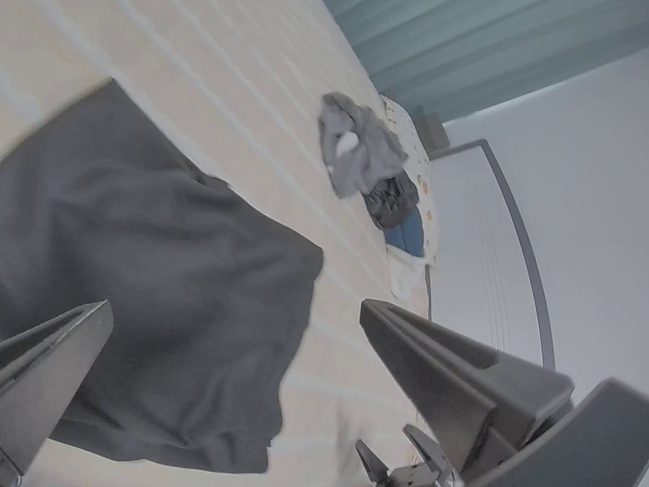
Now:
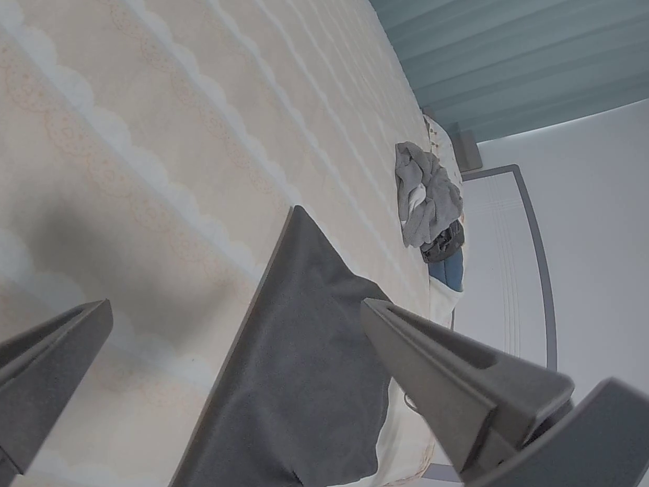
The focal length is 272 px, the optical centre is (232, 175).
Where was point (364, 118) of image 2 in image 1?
[264, 52]
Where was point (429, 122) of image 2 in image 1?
[388, 101]
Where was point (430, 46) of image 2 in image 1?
[386, 27]
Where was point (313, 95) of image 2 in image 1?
[173, 9]
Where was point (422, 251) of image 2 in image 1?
[370, 211]
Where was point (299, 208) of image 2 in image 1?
[112, 80]
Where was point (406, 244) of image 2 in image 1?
[339, 196]
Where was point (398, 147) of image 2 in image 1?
[324, 98]
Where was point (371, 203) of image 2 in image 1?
[265, 127]
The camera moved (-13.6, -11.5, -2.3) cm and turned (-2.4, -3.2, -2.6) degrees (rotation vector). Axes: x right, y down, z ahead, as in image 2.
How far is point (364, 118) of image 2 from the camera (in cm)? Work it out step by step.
In image 1: (264, 52)
Lens distortion: too large to triangulate
Estimated depth ≈ 41.8 cm
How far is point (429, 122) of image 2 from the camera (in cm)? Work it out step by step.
In image 1: (388, 101)
Lens distortion: too large to triangulate
Estimated depth ≈ 119.2 cm
